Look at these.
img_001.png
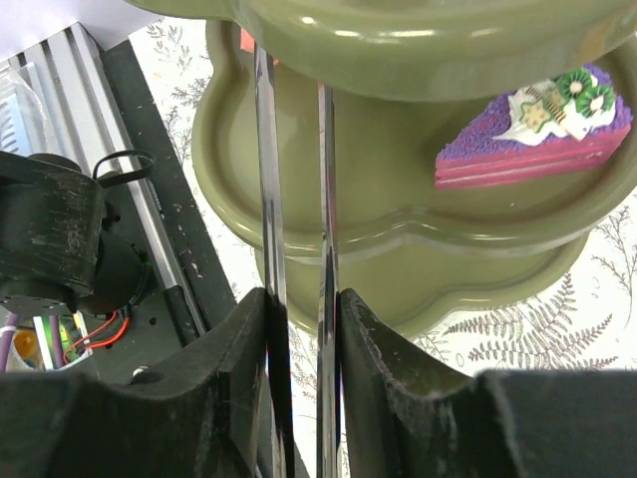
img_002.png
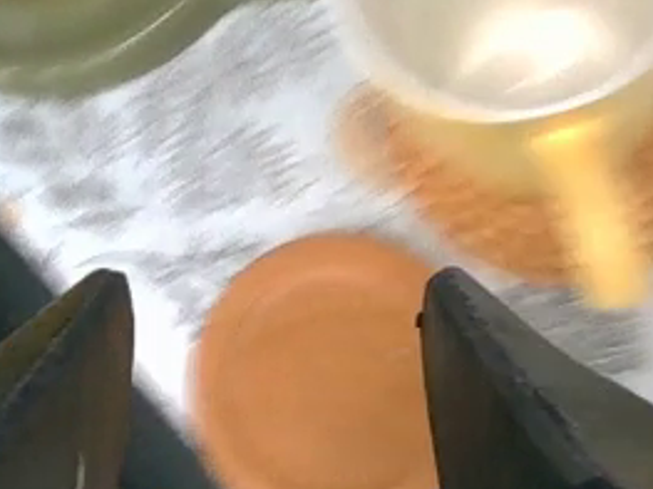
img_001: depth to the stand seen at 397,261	194 millimetres
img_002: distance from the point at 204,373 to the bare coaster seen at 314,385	35 millimetres
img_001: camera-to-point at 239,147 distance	189 millimetres
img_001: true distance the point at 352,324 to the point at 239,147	111 millimetres
